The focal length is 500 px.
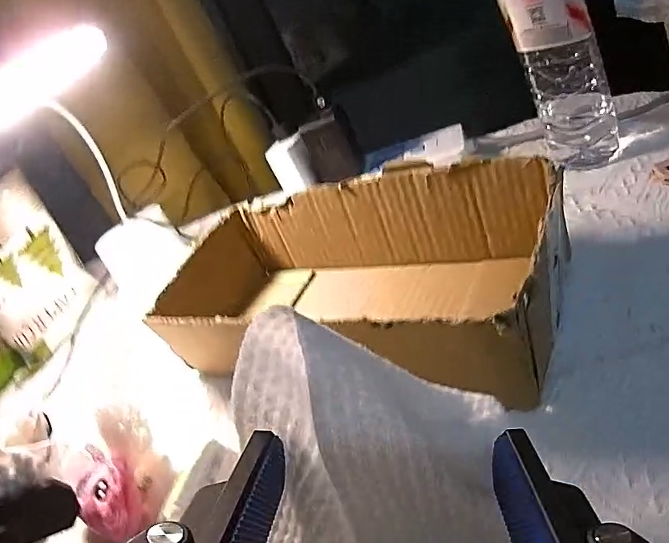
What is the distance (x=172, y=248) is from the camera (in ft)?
1.762

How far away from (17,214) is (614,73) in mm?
1000

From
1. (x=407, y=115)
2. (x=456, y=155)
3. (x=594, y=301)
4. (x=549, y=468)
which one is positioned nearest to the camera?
(x=549, y=468)

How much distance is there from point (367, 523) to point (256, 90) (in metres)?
0.703

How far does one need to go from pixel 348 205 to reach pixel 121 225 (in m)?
0.314

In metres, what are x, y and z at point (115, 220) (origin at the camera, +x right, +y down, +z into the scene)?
(-0.342, -0.084, 0.716)

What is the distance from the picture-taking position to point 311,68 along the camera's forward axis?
0.832 metres

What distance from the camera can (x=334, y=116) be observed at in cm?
43.2

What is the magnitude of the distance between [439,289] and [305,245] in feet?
0.400

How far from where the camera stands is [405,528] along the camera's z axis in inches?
4.67

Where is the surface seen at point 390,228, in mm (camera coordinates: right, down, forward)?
(37, -30, 334)

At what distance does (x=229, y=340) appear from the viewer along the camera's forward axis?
0.275 metres

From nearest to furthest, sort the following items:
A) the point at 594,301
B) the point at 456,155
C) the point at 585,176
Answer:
the point at 594,301
the point at 585,176
the point at 456,155

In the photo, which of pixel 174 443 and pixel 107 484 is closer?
pixel 107 484

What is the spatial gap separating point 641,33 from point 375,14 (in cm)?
51.2

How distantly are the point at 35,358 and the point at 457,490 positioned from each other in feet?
1.862

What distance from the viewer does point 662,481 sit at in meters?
0.147

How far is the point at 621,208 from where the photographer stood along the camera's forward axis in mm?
290

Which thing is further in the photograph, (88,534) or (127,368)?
(127,368)

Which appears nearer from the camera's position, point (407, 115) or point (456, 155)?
point (456, 155)

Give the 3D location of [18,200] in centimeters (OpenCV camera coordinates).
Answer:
(-36.3, -8.7, 47.7)

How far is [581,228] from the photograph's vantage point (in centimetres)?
29.4

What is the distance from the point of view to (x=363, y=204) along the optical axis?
334 millimetres
